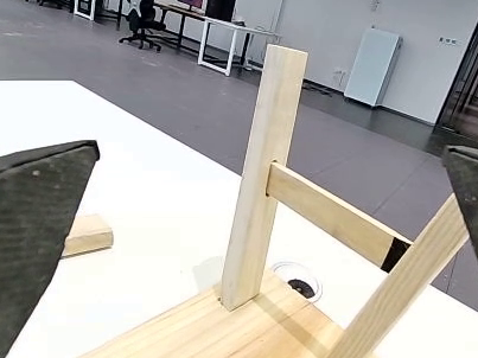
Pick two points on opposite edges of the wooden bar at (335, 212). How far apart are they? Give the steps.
Real size: about 2.7 cm
Endpoints: (324, 231), (343, 200)
Size in pixels = sqrt((343 - 324)^2 + (231 - 200)^2) = 36 px
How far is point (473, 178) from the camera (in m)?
0.08
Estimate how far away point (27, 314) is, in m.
0.07
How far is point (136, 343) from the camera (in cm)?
24.7
